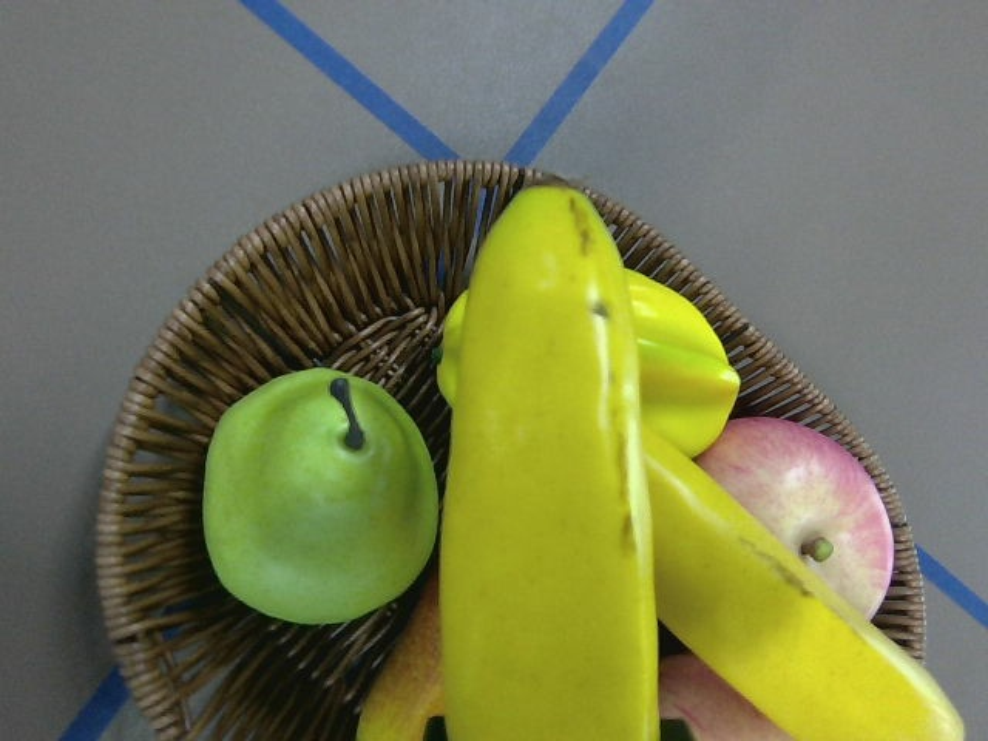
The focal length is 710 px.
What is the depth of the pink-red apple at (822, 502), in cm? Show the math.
True size ≈ 7.2 cm
Endpoints: (732, 420), (892, 566)
Size in pixels = √((892 − 732)² + (566 − 420)²) = 217 px
Distance = focal length × true size / size in pixels = 710 × 7.2 / 217 = 23.6 cm
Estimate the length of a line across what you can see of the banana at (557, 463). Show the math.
True size ≈ 3.6 cm
Endpoints: (450, 463), (642, 463)
Size in pixels = 642 − 450 = 192 px
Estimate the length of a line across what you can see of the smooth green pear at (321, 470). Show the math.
True size ≈ 7.2 cm
Endpoints: (321, 368), (321, 622)
Size in pixels = 622 − 368 = 254 px
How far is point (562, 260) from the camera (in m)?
0.13
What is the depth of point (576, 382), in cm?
12.3
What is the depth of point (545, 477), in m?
0.12
